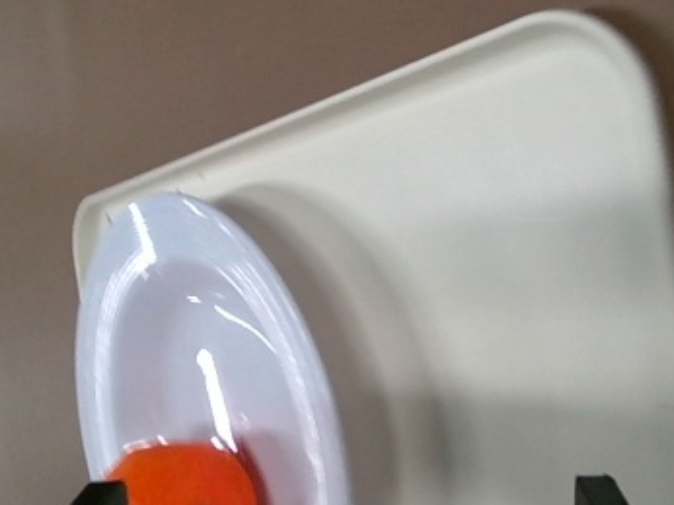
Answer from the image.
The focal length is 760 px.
Depth of the tray seen at (536,310) from the viewer in inches? No need to be exact. Leave out the unit.

10

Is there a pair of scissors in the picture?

No, there isn't.

How far does the camera sit from the plate seen at (193,367) in inches? No need to be exact. Leave out the unit.

15

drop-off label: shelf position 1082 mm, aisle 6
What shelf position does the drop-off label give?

1082 mm

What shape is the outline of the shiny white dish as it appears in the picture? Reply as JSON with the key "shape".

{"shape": "oval"}

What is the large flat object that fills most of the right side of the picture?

It is a cream-coloured tray with a raised rim.

Pixel (519,281) — depth in inches? No need to be exact. Leave out the unit.

10

Along the viewing direction, how far away is pixel (80,57) in inches? No need to be exact. Leave out the unit.

19

